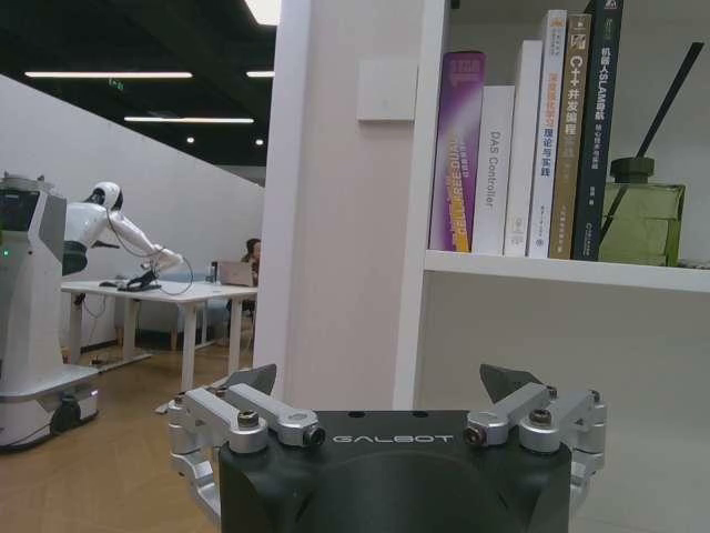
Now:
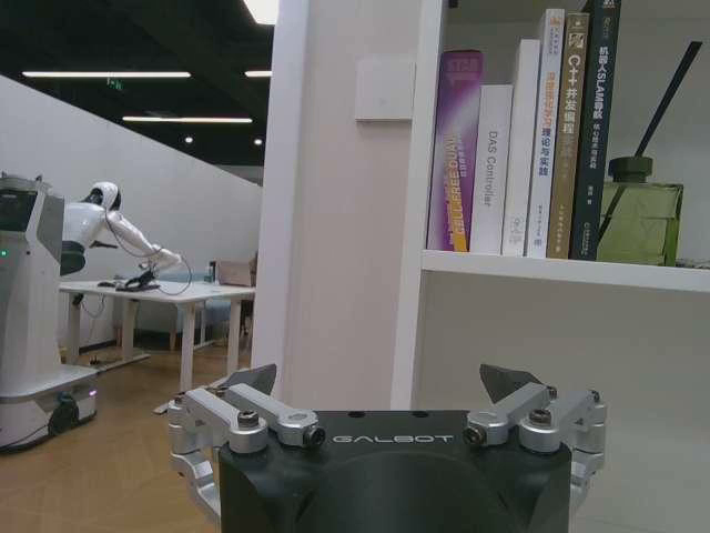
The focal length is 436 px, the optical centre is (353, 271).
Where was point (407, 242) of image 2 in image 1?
[409, 242]
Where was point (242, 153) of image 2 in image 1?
[243, 153]
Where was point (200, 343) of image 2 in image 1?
[201, 343]
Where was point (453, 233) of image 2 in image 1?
[455, 234]
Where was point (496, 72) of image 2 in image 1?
[498, 73]
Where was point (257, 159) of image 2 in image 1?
[258, 159]
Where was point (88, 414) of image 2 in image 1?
[89, 414]
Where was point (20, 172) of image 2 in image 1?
[22, 172]
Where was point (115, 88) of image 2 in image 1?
[117, 88]
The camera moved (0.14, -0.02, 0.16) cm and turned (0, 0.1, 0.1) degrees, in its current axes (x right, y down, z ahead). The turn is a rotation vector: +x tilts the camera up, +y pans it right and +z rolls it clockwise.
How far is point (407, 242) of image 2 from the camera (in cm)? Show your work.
In image 1: (409, 242)
Lens distortion: small
With the camera's turn undone = (409, 242) rotated by (0, -0.1, -0.1) degrees = (408, 242)
Shift in x = 408 − 407 = 1 px, too small to triangulate
Estimated depth ≈ 38.8 cm
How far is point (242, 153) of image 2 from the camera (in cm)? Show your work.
In image 1: (243, 153)
Lens distortion: small
With the camera's turn undone = (243, 153) rotated by (0, -0.1, -0.1) degrees = (242, 153)
Shift in x = 242 − 242 = 0 px, too small to triangulate
Estimated depth ≈ 634.0 cm
